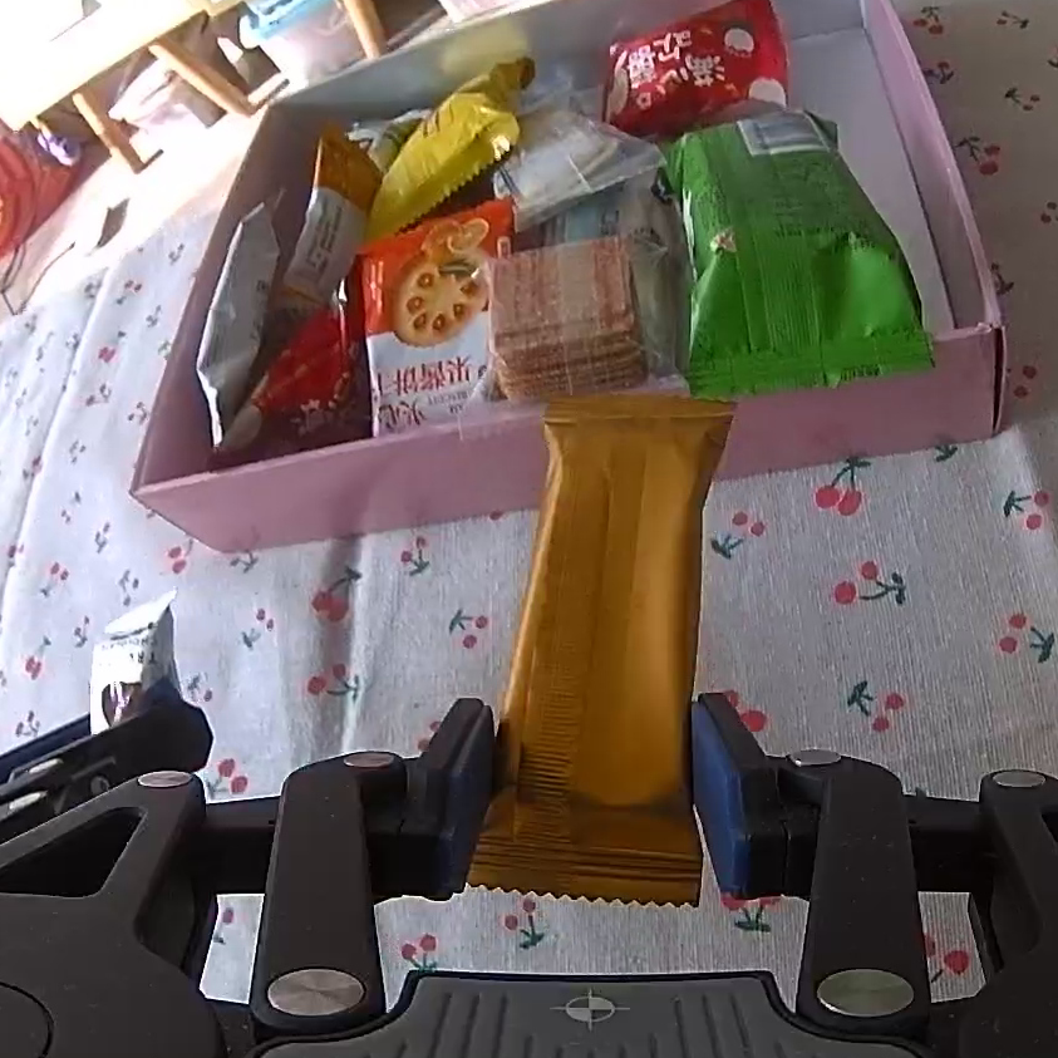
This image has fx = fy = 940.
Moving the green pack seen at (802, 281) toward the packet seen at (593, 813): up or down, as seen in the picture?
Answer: down
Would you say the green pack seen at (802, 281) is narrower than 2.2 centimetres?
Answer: No
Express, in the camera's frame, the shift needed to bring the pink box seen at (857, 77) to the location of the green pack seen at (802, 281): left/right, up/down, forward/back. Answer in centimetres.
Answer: left by 4.9; down by 10.3; back by 10.6
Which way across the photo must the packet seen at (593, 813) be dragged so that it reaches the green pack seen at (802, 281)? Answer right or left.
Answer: right
